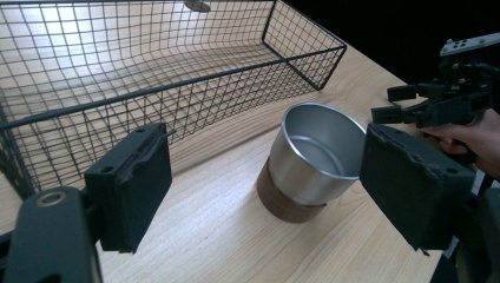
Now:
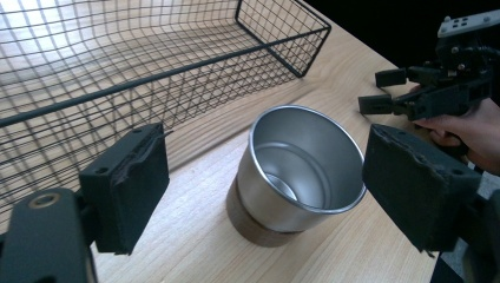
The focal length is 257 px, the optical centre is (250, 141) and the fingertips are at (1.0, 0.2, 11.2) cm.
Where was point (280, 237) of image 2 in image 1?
[303, 210]
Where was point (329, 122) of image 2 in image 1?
[345, 117]
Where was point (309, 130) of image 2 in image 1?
[328, 125]
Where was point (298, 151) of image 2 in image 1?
[317, 144]
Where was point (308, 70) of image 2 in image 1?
[326, 83]
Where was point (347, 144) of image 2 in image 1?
[360, 136]
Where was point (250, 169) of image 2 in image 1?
[284, 150]
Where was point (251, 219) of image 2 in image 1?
[280, 194]
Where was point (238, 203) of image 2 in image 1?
[269, 182]
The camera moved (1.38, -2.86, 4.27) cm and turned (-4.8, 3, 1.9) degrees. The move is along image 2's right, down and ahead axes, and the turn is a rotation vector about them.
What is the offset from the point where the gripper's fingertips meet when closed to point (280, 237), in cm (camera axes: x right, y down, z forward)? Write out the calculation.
Same point in image 1: (303, 210)
Lens distortion: small
Without the rotation = (303, 210) rotated by (4.8, -3, -1.9) degrees = (290, 185)
Parallax in y = 185 - 237 = -52 px
Pixels from centre = 185 - 141 = 44 px
Depth = (focal length * move down - pixels from centre * move ahead) / parallax = (257 * (-2.86) - 44 * 4.27) / (-52) = (-735.02 - 187.88) / (-52) = -922.9 / (-52) = 17.7 cm
Right of the camera = (x - centre x) * depth / focal length = (280 - 250) * 17.7 / 257 = 2.1 cm
Down from the camera = (y - centre y) * depth / focal length = (237 - 141) * 17.7 / 257 = 6.6 cm
Offset = (right, down, depth) - fingertips = (2.1, 6.6, 17.7) - (1.0, 0.2, 11.2) = (1.1, 6.4, 6.5) cm
Between the fingers? no
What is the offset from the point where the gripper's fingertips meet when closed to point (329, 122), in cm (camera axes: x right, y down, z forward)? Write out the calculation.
Same point in image 1: (345, 117)
Lens distortion: small
Without the rotation = (345, 117) rotated by (4.8, -3, -1.9) degrees = (330, 93)
Parallax in y = 93 - 122 = -29 px
Pixels from centre = 93 - 141 = -48 px
Depth = (focal length * move down - pixels from centre * move ahead) / parallax = (257 * (-2.86) - (-48) * 4.27) / (-29) = (-735.02 - (-204.96)) / (-29) = -530.06 / (-29) = 18.3 cm
Right of the camera = (x - centre x) * depth / focal length = (329 - 250) * 18.3 / 257 = 5.6 cm
Down from the camera = (y - centre y) * depth / focal length = (122 - 141) * 18.3 / 257 = -1.4 cm
Offset = (right, down, depth) - fingertips = (5.6, -1.4, 18.3) - (1.0, 0.2, 11.2) = (4.6, -1.6, 7.1) cm
Between the fingers? no
